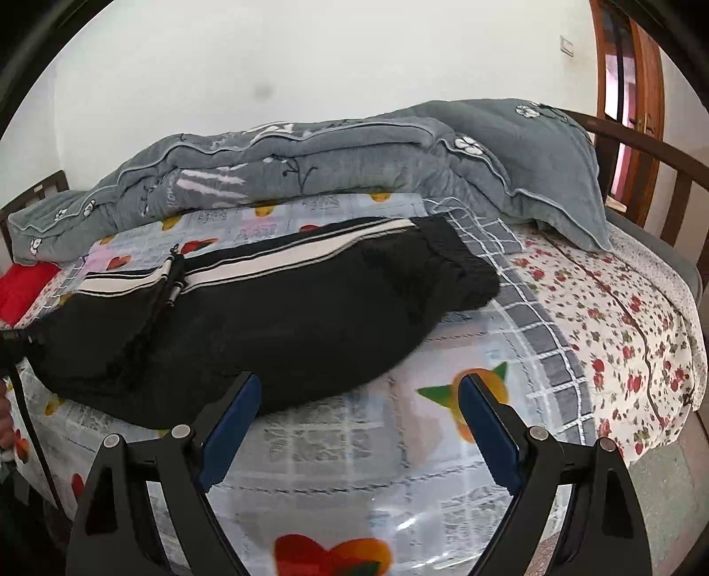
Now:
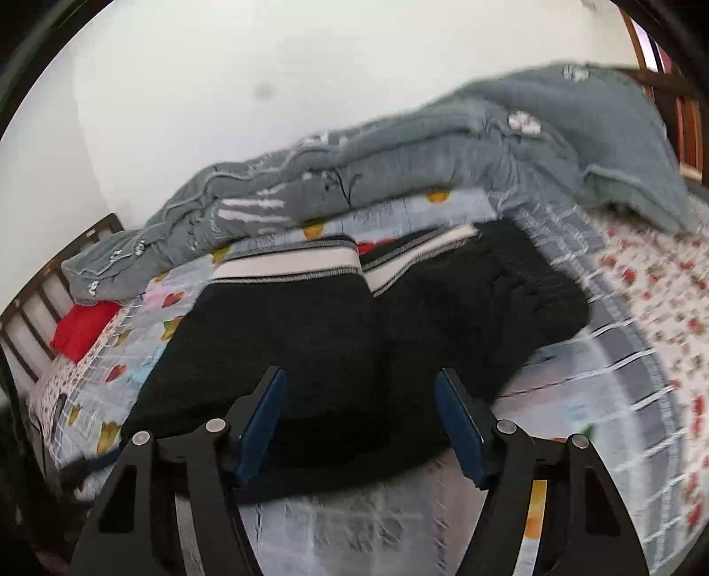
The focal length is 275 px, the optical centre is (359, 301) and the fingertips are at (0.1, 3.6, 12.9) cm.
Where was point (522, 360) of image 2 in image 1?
[444, 318]
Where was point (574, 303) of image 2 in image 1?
[492, 279]
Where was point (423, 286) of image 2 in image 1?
[367, 258]
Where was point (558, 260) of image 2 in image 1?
[479, 255]
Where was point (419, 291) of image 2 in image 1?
[364, 261]
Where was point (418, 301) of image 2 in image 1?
[363, 268]
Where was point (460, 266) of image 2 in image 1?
[400, 246]
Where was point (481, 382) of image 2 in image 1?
[410, 330]
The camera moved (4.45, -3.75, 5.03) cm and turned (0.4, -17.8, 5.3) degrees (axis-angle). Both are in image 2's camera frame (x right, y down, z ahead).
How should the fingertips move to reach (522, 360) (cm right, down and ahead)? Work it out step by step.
In image 1: (444, 318)
Lens distortion: too large to triangulate
Depth by eye ≈ 13.5 cm
Right of the camera ≈ 9.4 cm
Down from the camera ≈ 3.4 cm
Offset = (right, down, depth) - fingertips = (9.4, 3.4, 13.5) - (0.1, 3.6, 12.9) = (9.3, -0.2, 0.6) cm
Is that point where the fingertips would close? no
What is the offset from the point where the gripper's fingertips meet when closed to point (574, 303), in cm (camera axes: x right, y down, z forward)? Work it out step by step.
In image 1: (492, 279)
Lens distortion: too large to triangulate
Depth by eye ≈ 14.7 cm
Right of the camera ≈ 14.9 cm
Down from the camera ≈ 0.1 cm
Offset = (right, down, depth) - fingertips = (14.9, 0.1, 14.7) - (0.1, 3.6, 12.9) = (14.8, -3.5, 1.8) cm
Is that point where the fingertips would close? no
